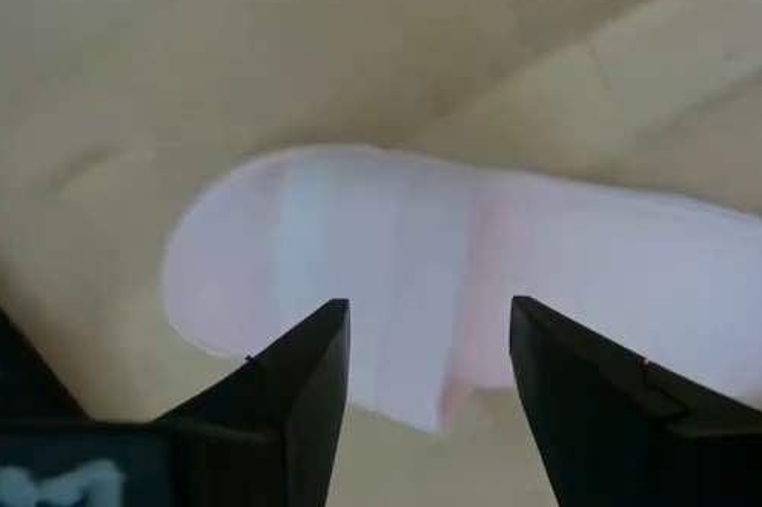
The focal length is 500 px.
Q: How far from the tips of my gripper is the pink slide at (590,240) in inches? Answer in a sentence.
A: The separation between the fingertips and the pink slide measures 4.9 inches.
